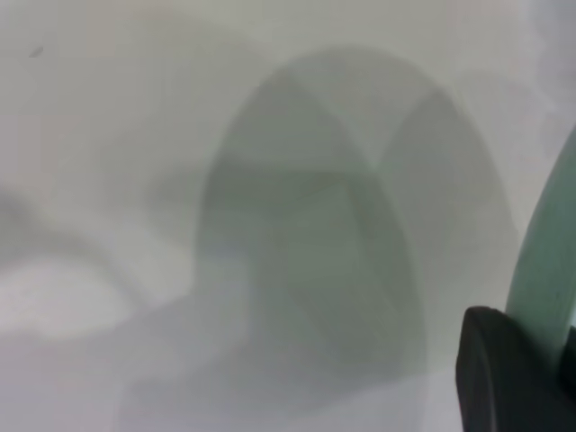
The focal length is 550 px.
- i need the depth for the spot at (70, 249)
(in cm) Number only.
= 15.2
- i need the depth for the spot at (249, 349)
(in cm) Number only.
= 18.7
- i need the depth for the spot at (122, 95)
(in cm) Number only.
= 16.3
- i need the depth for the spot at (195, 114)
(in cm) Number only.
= 17.8
